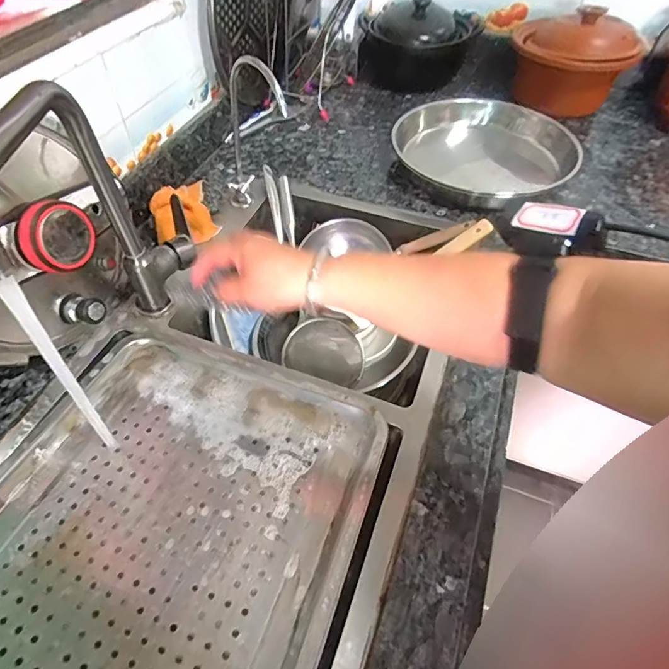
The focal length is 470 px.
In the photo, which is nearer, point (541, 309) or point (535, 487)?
point (541, 309)

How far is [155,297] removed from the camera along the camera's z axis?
58.9 cm

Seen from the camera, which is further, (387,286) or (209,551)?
(209,551)

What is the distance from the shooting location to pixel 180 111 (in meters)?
0.737

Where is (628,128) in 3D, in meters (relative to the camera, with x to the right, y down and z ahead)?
(0.555, -0.390, 0.892)

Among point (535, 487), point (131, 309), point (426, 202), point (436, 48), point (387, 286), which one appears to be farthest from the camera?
point (535, 487)

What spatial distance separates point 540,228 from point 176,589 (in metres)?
0.412

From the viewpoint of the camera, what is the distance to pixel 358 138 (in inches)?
34.38

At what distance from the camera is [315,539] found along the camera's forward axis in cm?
43.9

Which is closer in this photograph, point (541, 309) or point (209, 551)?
point (541, 309)

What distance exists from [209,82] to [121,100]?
216 mm

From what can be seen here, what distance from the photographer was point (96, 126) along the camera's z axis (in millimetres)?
587

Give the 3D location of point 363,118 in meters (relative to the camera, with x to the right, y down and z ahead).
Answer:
(0.058, -0.434, 0.921)

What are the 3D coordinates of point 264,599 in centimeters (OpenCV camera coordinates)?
(-6.0, 22.3, 40.1)

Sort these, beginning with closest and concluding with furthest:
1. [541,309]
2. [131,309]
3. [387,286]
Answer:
[541,309]
[387,286]
[131,309]

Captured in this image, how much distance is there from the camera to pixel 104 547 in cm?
41.9

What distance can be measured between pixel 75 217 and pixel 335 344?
1.214 feet

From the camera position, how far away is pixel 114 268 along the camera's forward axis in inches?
22.78

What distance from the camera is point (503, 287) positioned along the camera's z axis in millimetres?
323

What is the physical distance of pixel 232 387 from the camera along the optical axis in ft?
1.769

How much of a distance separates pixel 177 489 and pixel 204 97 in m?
0.656

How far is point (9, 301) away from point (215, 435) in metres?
0.248

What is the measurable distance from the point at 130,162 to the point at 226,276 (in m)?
0.377
